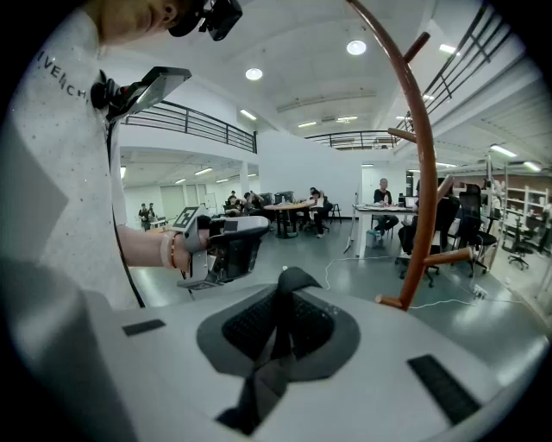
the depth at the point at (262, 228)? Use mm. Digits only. 220
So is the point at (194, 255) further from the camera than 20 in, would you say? No.
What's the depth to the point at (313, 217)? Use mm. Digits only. 2925
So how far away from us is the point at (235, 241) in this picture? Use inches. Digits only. 9.0
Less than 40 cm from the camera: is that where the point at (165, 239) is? Yes.
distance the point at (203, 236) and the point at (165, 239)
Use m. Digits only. 0.077
